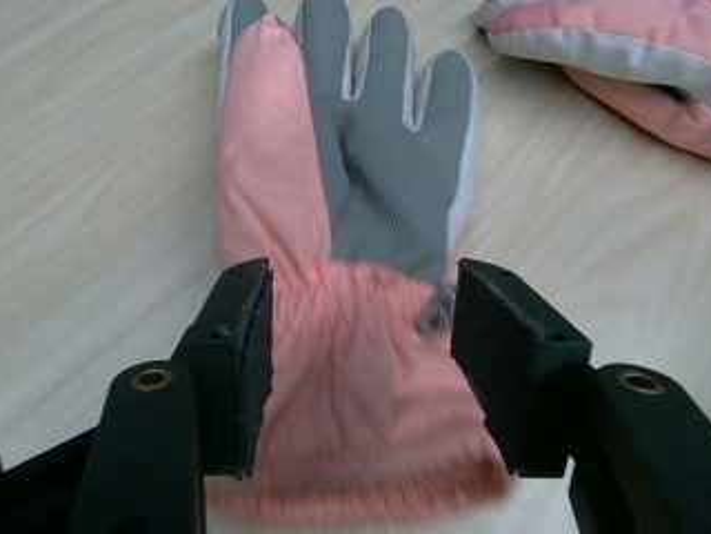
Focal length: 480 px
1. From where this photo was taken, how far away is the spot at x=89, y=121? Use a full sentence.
The distance from the camera to the spot at x=89, y=121 is 20.9 cm.
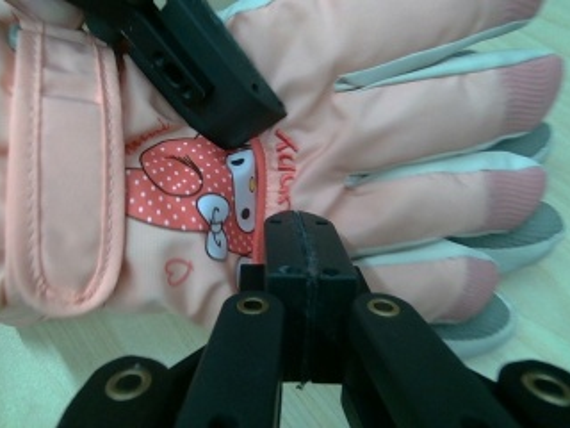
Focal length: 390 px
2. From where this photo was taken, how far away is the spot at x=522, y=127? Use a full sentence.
The distance from the camera to the spot at x=522, y=127 is 10.7 cm.
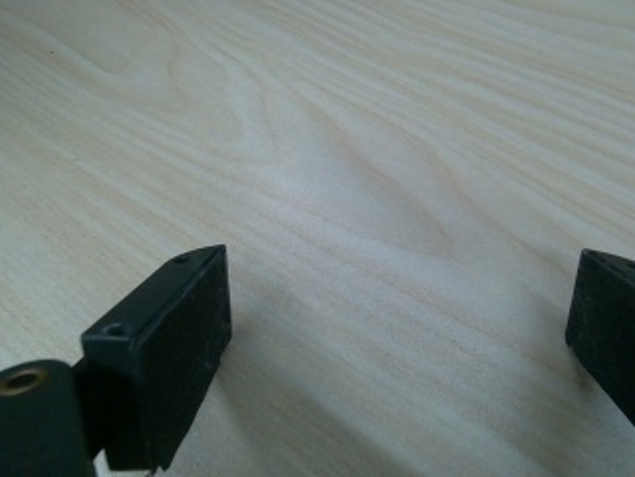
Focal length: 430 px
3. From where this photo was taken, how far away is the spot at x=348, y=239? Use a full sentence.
The distance from the camera to the spot at x=348, y=239 is 11.5 cm.
